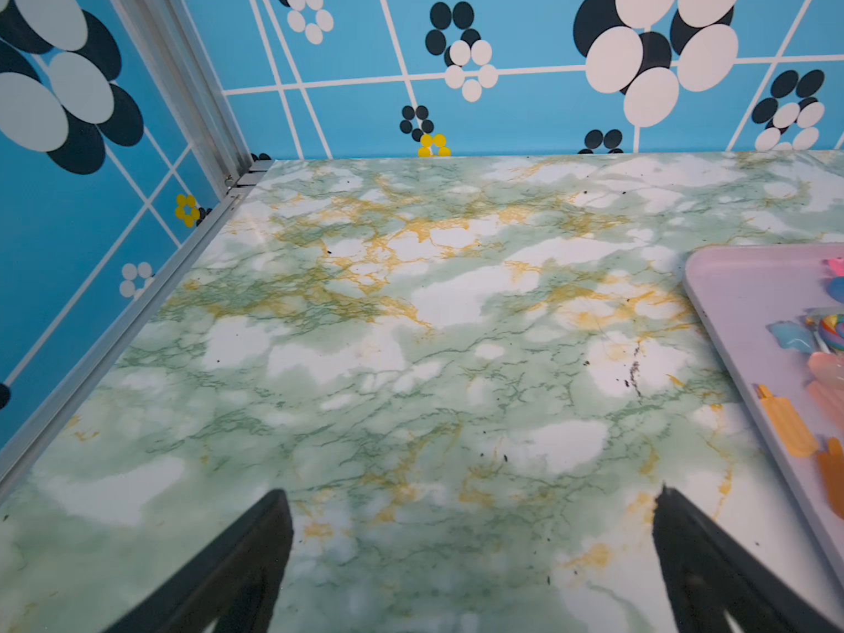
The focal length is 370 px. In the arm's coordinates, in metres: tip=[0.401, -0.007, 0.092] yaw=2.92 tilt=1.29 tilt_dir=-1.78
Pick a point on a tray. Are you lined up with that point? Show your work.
Tray: at (743, 284)
Where the gripper would land if it went straight down: (470, 589)
Offset right in the image: about 0.191 m
Offset up in the image: about 0.160 m
Image right, in the arm's axes = (cos(yaw), sin(yaw)) = (cos(2.92), sin(2.92)) = (-0.976, 0.220)
Image up, in the arm's axes = (-sin(yaw), cos(yaw)) = (-0.220, -0.976)
Move = offset right * image right + offset up * image up = 0.191 * (-0.976, 0.220) + 0.160 * (-0.220, -0.976) = (-0.222, -0.114) m
Target = tip + move = (0.401, -0.007) + (-0.222, -0.114) = (0.179, -0.121) m
Distance to move = sqrt((-0.222)^2 + (-0.114)^2) = 0.250 m
Lined up (within 0.02 m)? 0.250 >= 0.02, so no
